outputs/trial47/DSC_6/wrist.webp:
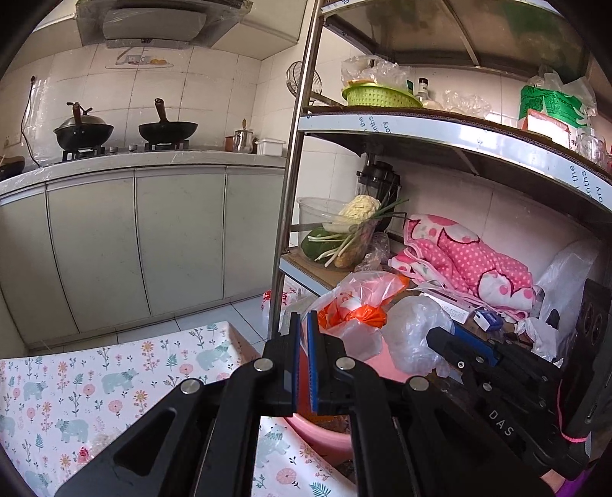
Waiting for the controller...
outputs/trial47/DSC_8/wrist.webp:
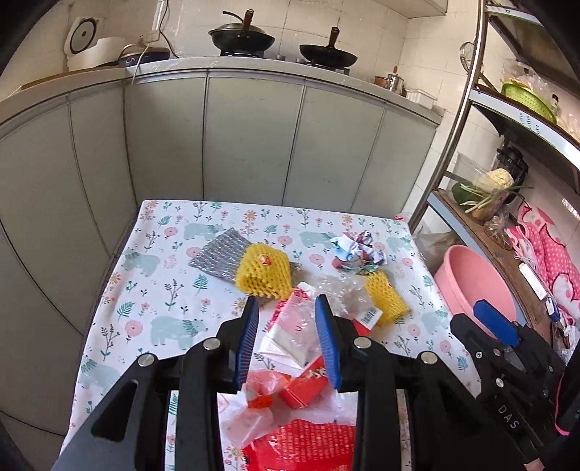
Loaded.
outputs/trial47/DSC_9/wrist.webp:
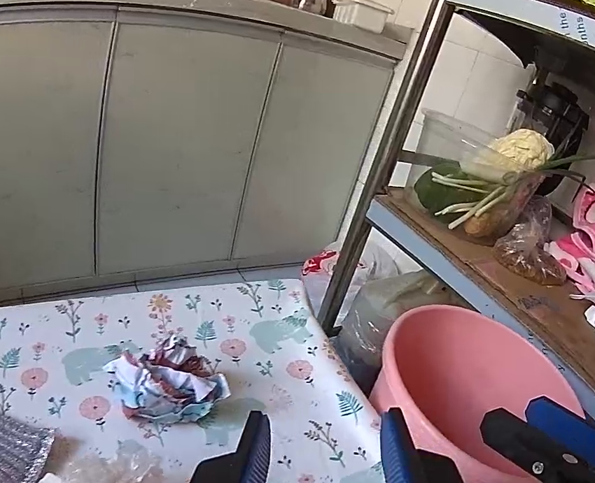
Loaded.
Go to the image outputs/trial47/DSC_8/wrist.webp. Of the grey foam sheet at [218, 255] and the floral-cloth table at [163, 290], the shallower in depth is the floral-cloth table.
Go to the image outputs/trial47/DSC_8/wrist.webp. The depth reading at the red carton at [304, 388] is 15.8 cm.
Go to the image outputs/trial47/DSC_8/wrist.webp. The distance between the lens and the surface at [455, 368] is 21.4 cm.
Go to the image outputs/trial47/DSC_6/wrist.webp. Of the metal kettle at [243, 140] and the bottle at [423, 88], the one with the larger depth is the metal kettle.
